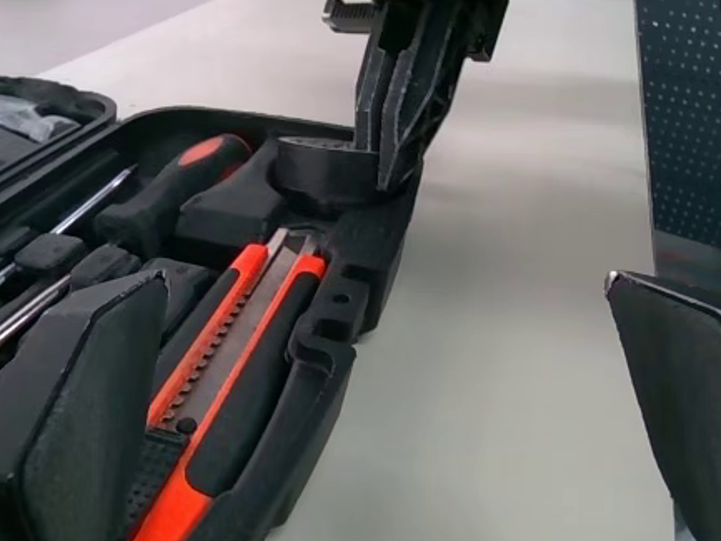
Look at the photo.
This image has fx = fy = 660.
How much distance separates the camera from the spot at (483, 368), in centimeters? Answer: About 19.5 centimeters.
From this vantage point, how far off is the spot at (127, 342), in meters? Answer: About 0.086 meters.
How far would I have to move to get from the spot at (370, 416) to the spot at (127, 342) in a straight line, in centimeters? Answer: About 10.1 centimeters.
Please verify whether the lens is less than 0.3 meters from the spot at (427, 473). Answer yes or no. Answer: Yes.
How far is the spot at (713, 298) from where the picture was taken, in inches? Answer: About 3.3 inches.
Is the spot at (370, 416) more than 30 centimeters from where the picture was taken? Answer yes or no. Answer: No.
